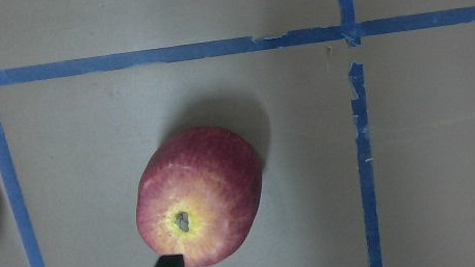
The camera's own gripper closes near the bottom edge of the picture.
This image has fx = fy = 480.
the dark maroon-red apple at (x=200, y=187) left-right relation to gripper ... left
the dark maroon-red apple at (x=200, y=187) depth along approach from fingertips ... 10.3 cm
